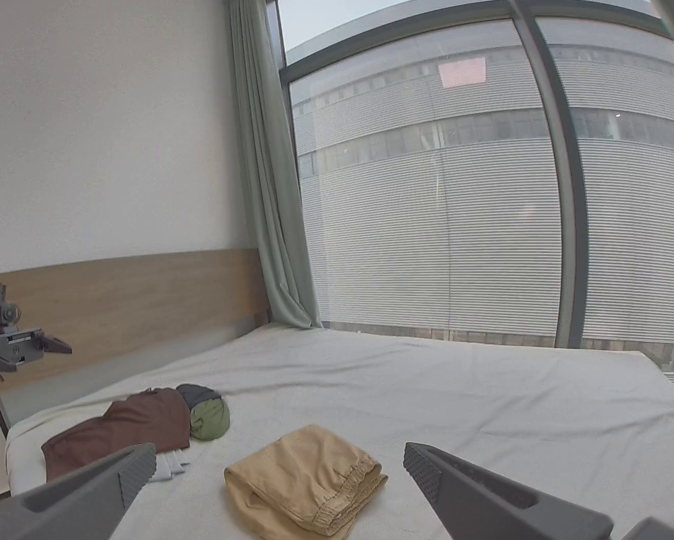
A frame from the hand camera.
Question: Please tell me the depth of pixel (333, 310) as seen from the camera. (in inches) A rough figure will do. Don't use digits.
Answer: Sixty-three inches.

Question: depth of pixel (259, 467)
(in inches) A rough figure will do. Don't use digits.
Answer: Fifteen inches.

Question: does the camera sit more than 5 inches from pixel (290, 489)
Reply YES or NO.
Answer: YES.

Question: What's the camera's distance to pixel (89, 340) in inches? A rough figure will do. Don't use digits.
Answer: Twenty-seven inches.

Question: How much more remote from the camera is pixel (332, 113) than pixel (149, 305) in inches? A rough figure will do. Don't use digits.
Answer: Twenty-three inches.

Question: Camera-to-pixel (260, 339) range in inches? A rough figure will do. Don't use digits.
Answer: Fifty-one inches.

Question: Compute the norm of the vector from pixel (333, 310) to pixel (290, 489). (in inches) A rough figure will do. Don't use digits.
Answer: Fifty inches.

